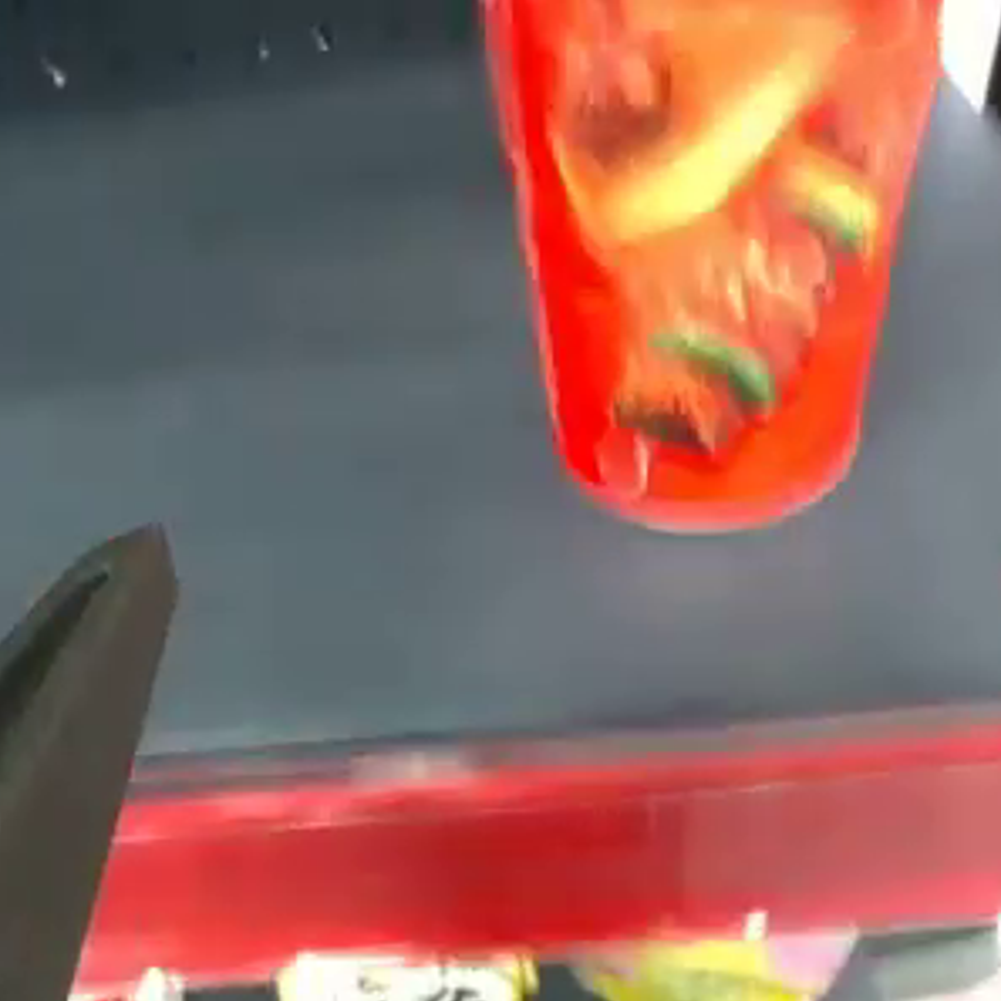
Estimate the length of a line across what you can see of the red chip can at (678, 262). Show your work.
Real size ≈ 6.3 cm
Opposite edges: (530, 262), (891, 262)
Size in the image = 891 − 530 = 361 px
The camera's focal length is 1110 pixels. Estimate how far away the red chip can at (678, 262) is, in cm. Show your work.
Distance from the camera = focal length × real size / size in the image = 1110 × 6.3 / 361 = 19.4 cm
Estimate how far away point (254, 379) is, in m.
0.275
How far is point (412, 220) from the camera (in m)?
0.315
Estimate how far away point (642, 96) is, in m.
0.161
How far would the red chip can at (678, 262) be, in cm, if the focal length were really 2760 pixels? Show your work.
Distance from the camera = focal length × real size / size in the image = 2760 × 6.3 / 361 = 48.2 cm
